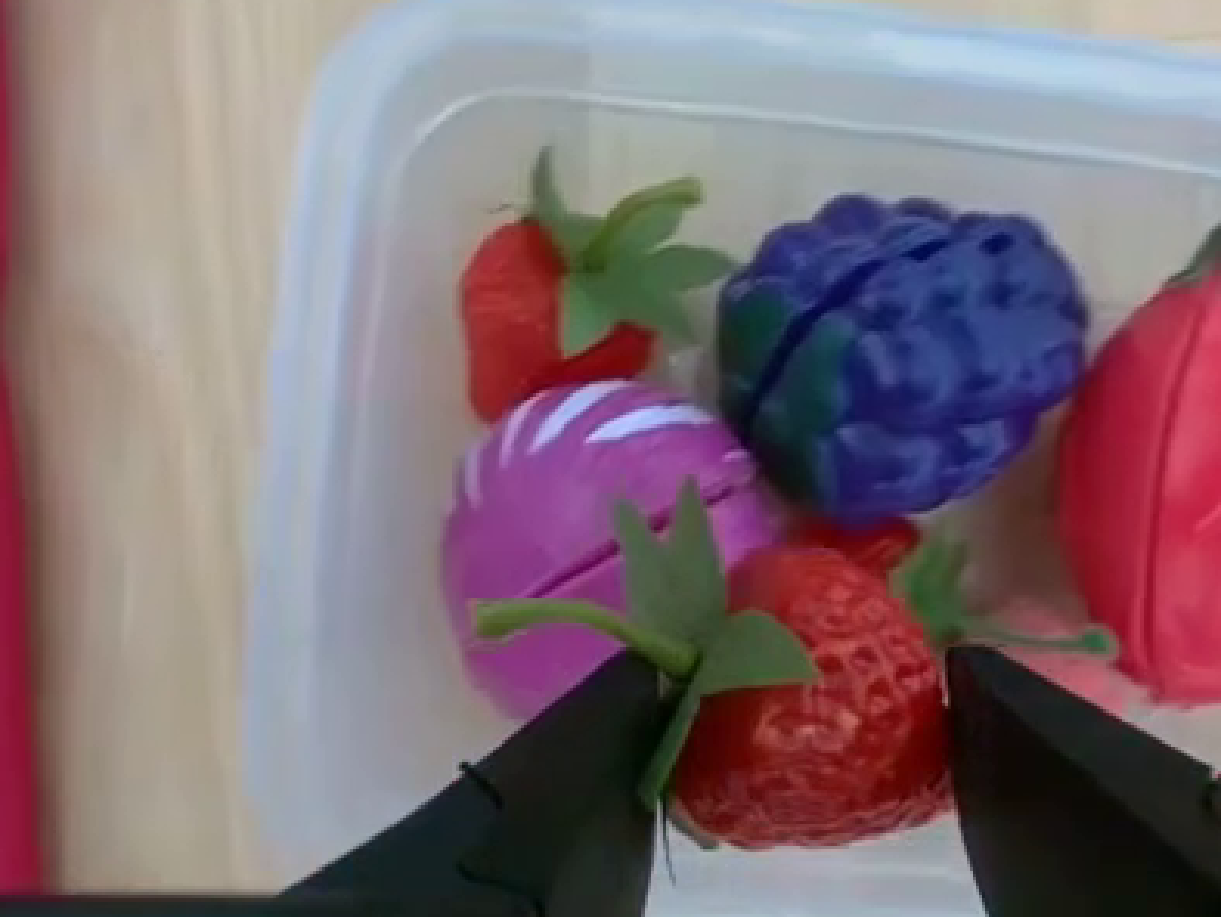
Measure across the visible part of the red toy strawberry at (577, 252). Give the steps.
True span ≈ 3.4 cm
Opposite edges: (546, 153), (616, 375)
Span in the image = √((616 − 546)² + (375 − 153)²) = 233 px
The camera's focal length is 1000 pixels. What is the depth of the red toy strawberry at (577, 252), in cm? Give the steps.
Distance = focal length × true span ÷ span in the image = 1000 × 3.4 ÷ 233 = 14.6 cm
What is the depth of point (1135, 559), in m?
0.147
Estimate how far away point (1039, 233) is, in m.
0.151
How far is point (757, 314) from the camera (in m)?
0.141
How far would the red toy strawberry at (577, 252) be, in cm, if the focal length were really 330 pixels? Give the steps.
Distance = focal length × true span ÷ span in the image = 330 × 3.4 ÷ 233 = 4.8 cm
